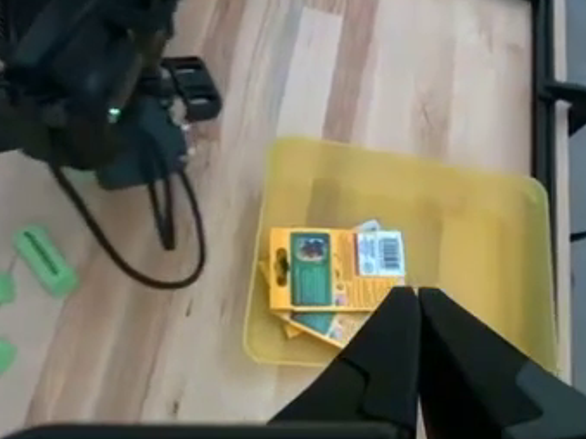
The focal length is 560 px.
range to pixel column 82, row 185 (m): 0.50
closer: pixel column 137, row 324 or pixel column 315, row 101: pixel column 137, row 324
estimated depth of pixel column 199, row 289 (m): 0.48
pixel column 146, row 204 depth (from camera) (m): 0.50
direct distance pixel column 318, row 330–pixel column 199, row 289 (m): 0.11
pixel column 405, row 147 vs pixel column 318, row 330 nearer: pixel column 318, row 330
